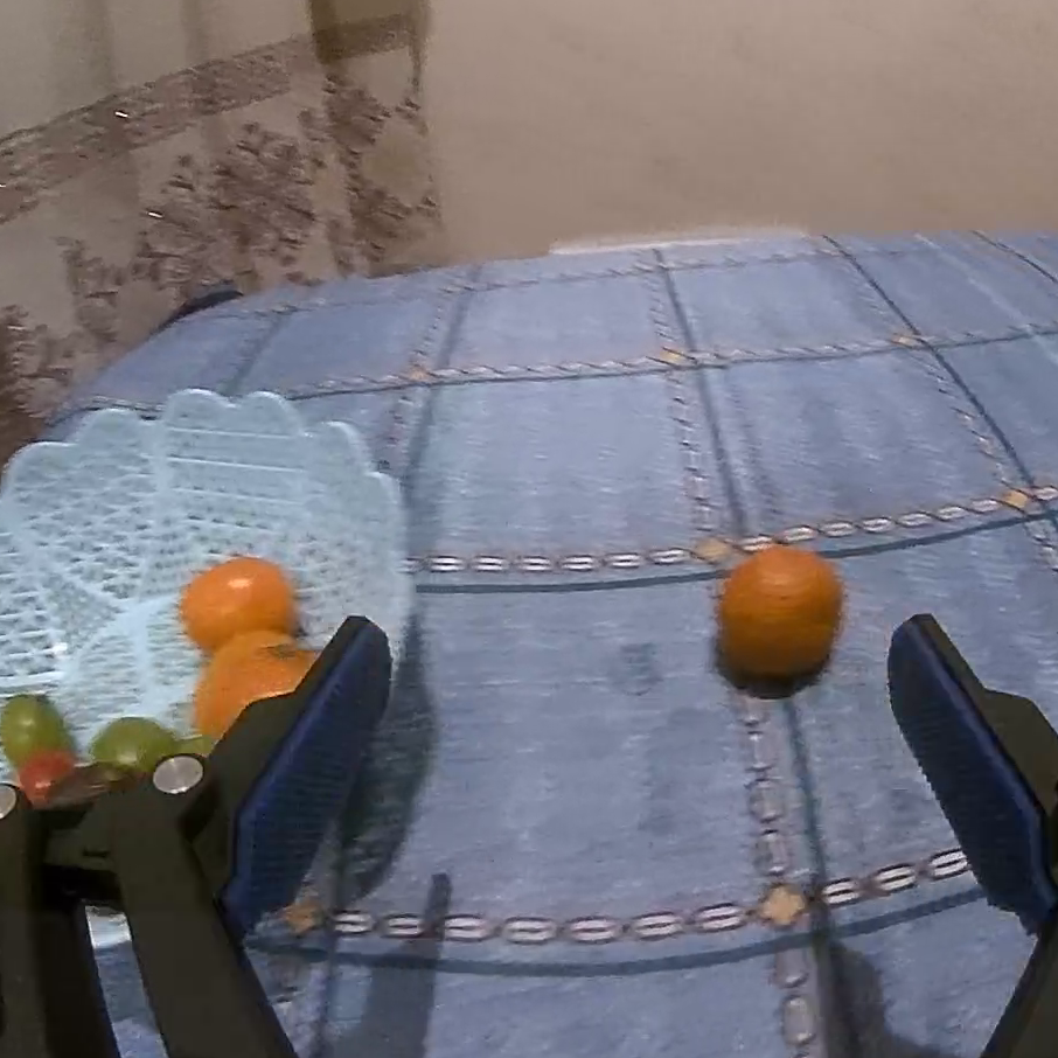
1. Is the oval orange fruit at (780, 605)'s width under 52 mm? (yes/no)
yes
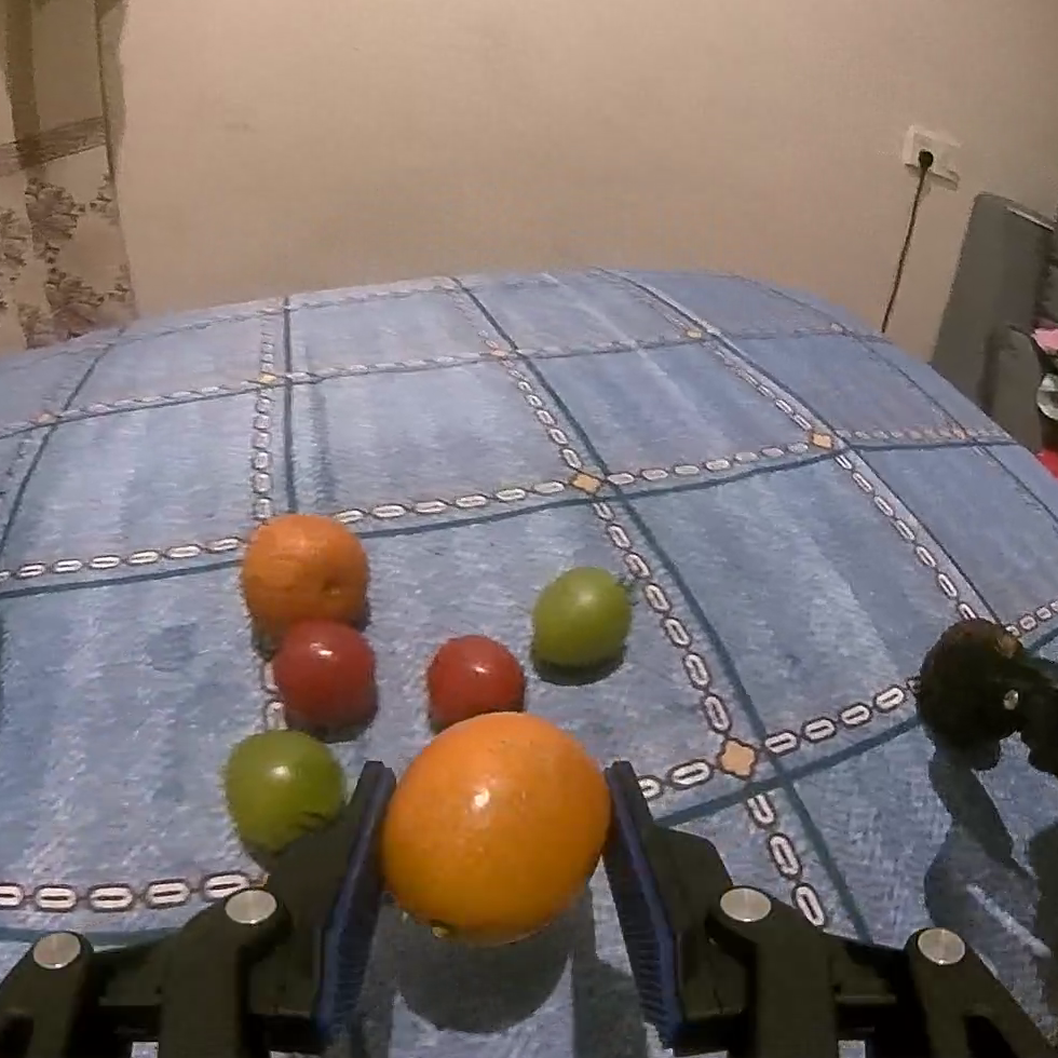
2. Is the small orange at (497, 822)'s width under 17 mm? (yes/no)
no
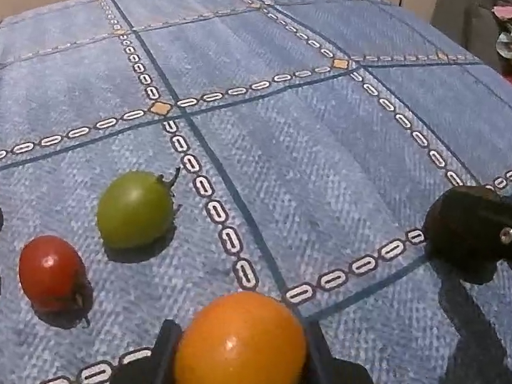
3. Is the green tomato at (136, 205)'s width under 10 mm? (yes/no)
no
